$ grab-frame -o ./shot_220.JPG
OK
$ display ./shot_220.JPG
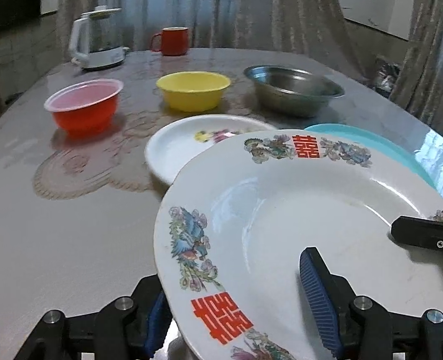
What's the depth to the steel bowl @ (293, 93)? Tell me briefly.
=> Roughly 343 mm from the viewpoint.
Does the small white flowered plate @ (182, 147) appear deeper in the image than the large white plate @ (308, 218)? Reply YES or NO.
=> YES
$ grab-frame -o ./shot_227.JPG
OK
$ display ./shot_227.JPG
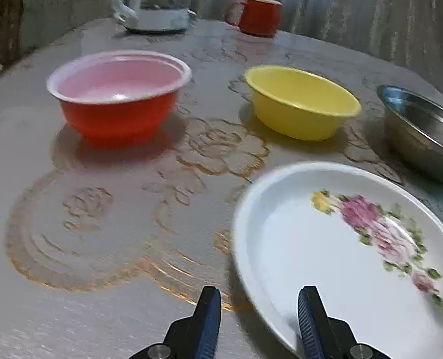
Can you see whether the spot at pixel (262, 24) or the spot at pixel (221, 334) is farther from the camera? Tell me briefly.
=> The spot at pixel (262, 24) is more distant.
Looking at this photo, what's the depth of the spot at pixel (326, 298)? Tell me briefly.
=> Close to 139 mm.
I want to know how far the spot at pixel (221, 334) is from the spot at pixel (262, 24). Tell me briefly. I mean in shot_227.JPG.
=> Straight line: 639 mm.
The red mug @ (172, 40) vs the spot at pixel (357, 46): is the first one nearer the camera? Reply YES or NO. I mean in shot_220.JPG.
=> YES
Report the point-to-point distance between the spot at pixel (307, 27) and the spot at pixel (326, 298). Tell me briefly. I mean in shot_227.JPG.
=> About 1831 mm.
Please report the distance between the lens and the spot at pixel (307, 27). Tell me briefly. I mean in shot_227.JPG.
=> Estimated at 1613 mm.
